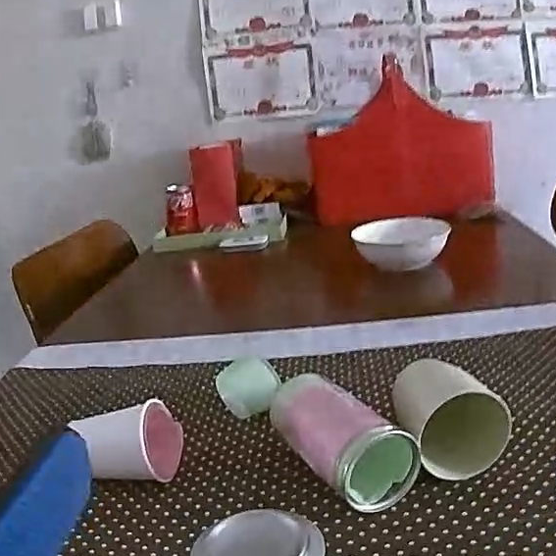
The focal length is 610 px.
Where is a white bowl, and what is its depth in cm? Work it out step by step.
Position in the image: (389, 248)
Edge pixels: (355, 244), (445, 244)
Size in the image = 445 - 355 = 90 px
True size ≈ 14.9 cm
Depth = focal length · true size / size in the image = 610 · 14.9 / 90 = 101.0 cm
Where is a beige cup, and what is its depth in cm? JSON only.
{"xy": [461, 426], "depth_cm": 47.9}
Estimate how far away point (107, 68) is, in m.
1.48
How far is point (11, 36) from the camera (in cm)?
144.6
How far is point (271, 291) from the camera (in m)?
0.96
